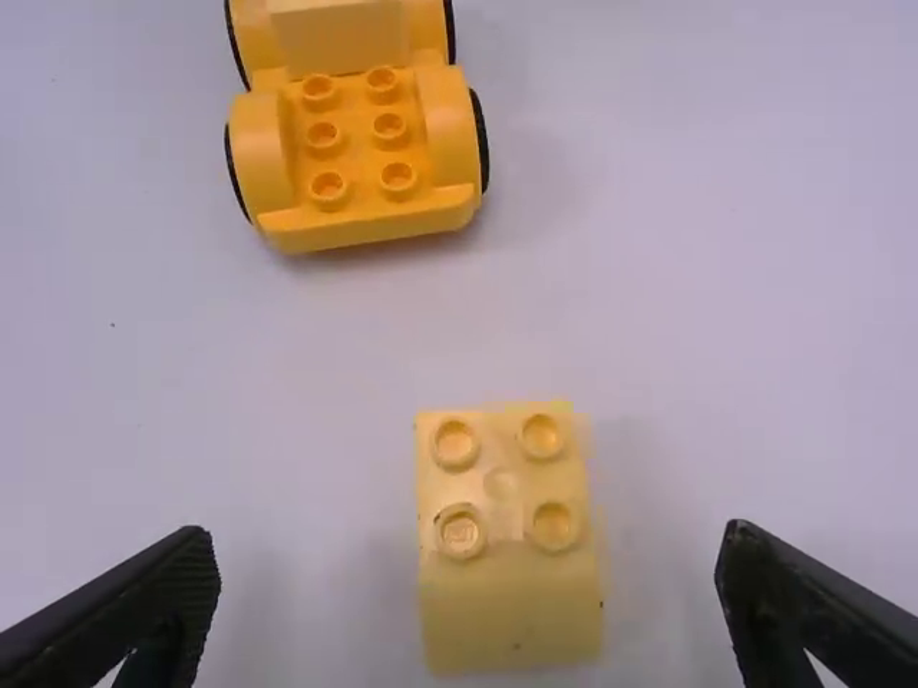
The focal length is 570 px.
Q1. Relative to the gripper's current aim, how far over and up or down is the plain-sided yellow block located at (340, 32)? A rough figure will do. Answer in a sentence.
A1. The offset is 30 mm to the left and 83 mm up.

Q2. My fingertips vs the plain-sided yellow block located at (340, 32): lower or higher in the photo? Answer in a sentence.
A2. In the photo, the fingertips appear lower than the plain-sided yellow block located at (340, 32).

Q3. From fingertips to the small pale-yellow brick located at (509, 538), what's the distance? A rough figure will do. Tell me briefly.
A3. 8 mm.

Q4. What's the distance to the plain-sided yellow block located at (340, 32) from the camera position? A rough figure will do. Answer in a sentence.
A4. The plain-sided yellow block located at (340, 32) sits about 136 mm away.

